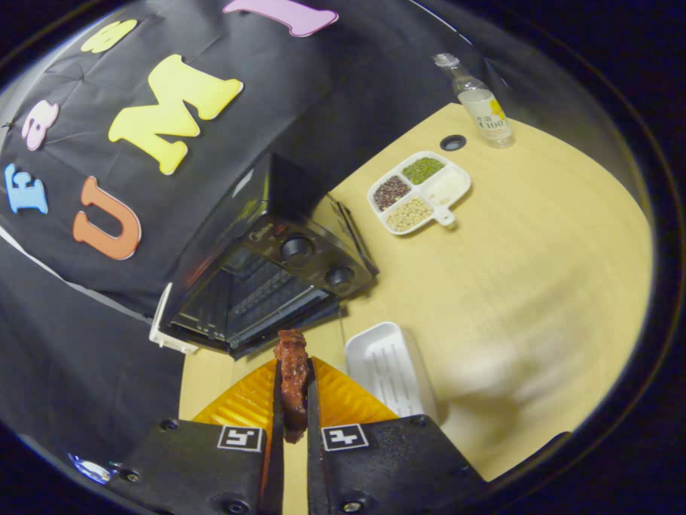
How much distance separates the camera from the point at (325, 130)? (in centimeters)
53.3 cm.

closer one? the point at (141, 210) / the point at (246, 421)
The point at (246, 421).

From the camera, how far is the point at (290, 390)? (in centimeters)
9.5 cm.

